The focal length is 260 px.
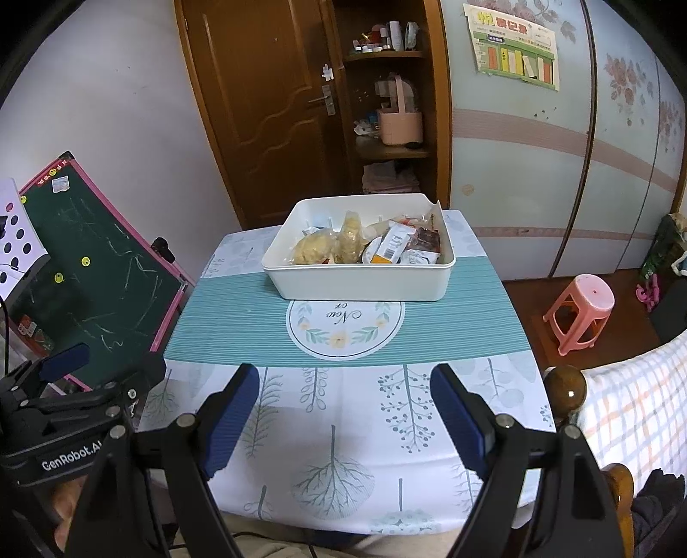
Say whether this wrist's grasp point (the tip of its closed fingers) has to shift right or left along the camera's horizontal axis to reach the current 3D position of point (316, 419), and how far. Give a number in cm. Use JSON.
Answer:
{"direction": "left", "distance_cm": 3.8}

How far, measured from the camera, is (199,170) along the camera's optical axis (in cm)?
127.7

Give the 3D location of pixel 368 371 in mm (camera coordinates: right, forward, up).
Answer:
(34, 360, -107)

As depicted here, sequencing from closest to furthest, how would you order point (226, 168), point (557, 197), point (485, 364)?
1. point (485, 364)
2. point (557, 197)
3. point (226, 168)

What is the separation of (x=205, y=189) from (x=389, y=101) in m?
1.197

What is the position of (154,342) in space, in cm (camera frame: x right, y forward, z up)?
(-57.3, 63.4, -14.1)

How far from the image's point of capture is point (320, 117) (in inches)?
49.97

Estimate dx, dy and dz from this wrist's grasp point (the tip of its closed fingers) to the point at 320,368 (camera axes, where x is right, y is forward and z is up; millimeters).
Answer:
(-36, 244, -70)

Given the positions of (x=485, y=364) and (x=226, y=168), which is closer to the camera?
(x=485, y=364)

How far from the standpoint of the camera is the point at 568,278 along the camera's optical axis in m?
1.218

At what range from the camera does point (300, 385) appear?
1.178ft

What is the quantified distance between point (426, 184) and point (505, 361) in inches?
37.66

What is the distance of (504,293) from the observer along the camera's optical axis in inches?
16.26

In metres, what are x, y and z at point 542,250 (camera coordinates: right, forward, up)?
(1.067, 1.103, 0.245)

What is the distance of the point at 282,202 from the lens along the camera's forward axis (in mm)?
1701

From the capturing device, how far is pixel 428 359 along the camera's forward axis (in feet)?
1.169

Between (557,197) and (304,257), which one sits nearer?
(304,257)

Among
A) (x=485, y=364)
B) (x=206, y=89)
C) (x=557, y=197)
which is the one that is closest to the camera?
(x=485, y=364)

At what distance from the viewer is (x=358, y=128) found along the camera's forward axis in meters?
1.178

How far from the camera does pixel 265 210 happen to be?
68.74 inches

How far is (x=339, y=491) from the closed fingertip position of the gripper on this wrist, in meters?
0.229

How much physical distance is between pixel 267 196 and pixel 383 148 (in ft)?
3.215

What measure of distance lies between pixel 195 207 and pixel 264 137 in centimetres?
60.1

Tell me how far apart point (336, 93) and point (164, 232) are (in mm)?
1181

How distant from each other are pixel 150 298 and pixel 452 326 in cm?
82.3

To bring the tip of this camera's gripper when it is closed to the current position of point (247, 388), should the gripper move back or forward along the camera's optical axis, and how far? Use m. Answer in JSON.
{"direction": "back", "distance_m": 0.024}

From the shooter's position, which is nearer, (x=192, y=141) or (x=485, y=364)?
(x=485, y=364)
